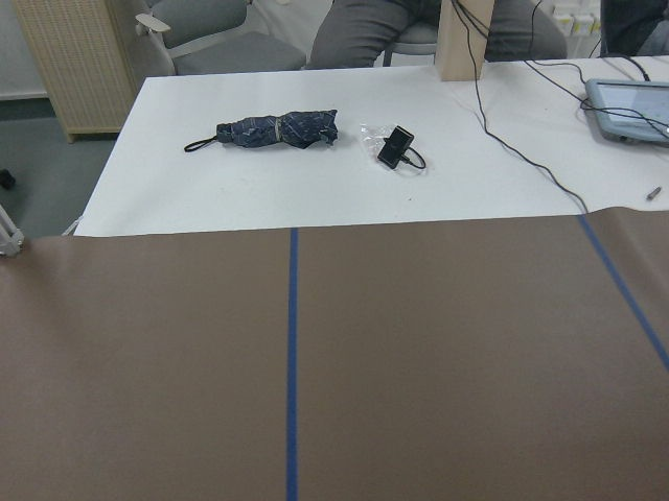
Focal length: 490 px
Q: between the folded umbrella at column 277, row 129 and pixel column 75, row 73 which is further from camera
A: pixel column 75, row 73
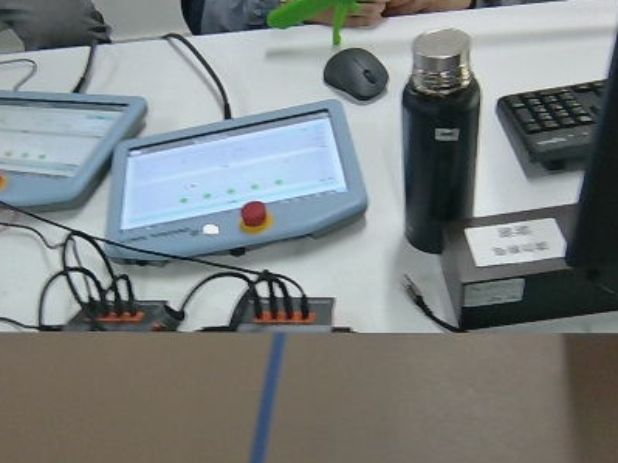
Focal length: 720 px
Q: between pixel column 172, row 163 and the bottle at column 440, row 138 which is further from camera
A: pixel column 172, row 163
